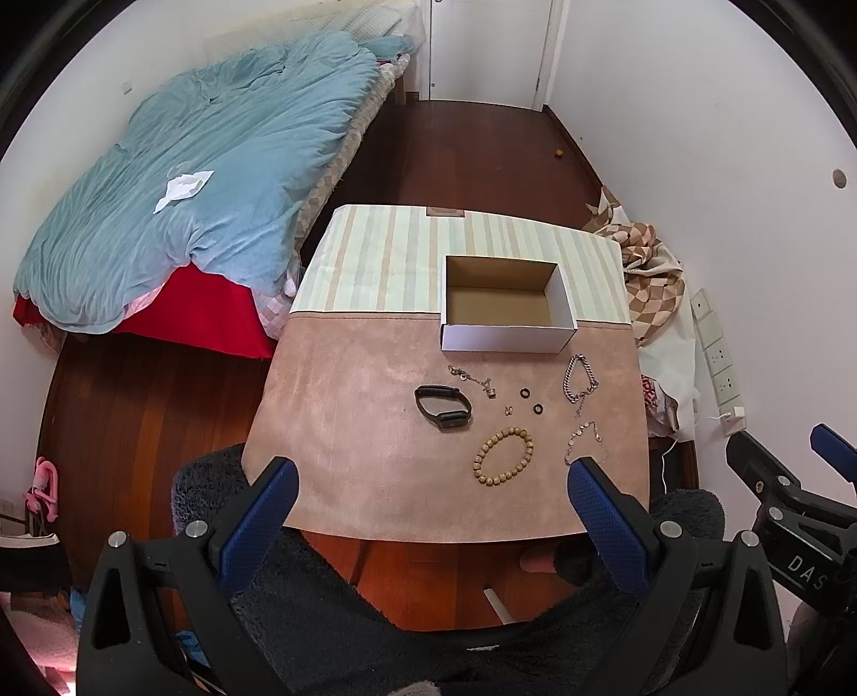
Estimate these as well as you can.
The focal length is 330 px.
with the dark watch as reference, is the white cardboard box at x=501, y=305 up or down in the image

up

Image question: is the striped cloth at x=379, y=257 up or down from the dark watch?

up

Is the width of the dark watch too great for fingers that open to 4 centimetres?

yes

